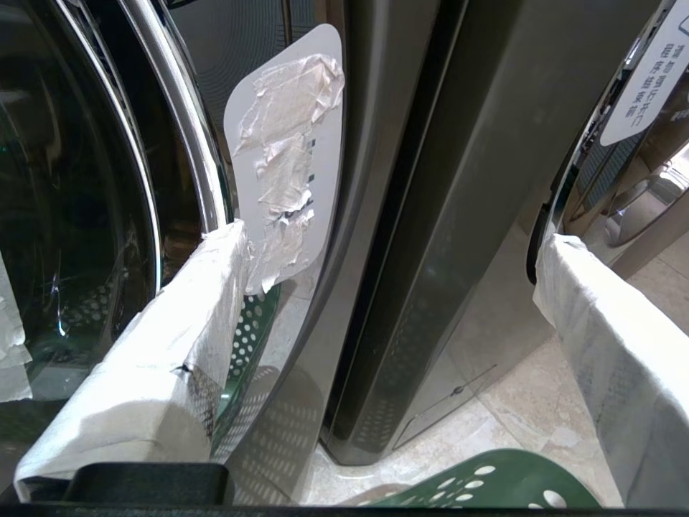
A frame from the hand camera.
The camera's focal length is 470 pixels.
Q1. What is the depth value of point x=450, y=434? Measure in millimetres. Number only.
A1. 731

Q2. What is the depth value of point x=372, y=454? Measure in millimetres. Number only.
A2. 607

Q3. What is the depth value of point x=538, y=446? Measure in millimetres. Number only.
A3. 740

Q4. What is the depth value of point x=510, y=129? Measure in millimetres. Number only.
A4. 264

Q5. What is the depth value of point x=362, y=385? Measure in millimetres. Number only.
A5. 461

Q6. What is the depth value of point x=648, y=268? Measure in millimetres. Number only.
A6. 1077

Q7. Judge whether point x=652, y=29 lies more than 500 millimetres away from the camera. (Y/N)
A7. N.

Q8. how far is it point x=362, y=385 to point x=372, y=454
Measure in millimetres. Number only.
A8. 196

